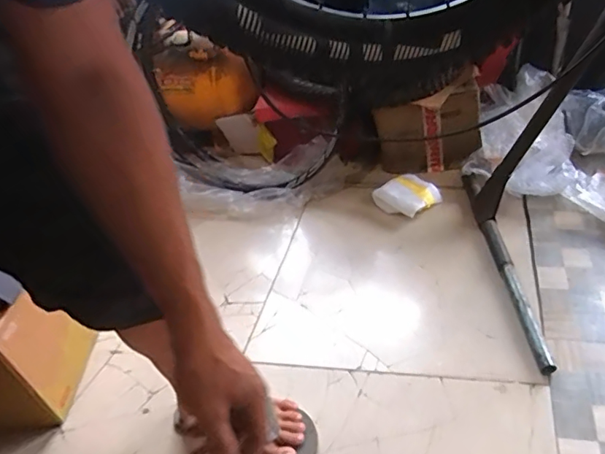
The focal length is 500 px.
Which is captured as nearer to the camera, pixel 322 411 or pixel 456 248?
pixel 322 411

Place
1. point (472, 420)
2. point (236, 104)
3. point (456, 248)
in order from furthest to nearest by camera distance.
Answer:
1. point (236, 104)
2. point (456, 248)
3. point (472, 420)

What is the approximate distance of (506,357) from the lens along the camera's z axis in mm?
921

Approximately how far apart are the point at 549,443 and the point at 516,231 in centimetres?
52.5

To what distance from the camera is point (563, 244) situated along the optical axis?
3.584 ft

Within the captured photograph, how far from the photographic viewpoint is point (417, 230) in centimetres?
124.6

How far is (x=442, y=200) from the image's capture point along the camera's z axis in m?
1.31

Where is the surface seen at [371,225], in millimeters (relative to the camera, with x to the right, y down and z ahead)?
(187, -3, 1304)

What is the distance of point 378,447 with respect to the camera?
0.85 meters

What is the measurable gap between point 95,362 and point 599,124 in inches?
54.47

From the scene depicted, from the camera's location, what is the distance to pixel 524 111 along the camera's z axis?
4.161 ft

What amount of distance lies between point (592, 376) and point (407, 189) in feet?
2.06

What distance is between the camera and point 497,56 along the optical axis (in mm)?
1344

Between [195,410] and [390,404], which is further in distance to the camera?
[390,404]

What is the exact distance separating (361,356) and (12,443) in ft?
1.97

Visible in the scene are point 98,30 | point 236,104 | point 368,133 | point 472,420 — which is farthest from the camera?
point 236,104

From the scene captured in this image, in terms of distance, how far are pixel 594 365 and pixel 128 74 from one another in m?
0.91

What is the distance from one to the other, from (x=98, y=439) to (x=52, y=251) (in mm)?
593

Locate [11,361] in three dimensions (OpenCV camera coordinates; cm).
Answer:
(-44.5, 21.0, 91.7)

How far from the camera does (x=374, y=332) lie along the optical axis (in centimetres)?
102.6

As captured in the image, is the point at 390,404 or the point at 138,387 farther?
the point at 138,387

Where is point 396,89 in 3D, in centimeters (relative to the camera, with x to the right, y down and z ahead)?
(24.4, -35.4, 123.9)

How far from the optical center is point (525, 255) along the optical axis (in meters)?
1.09
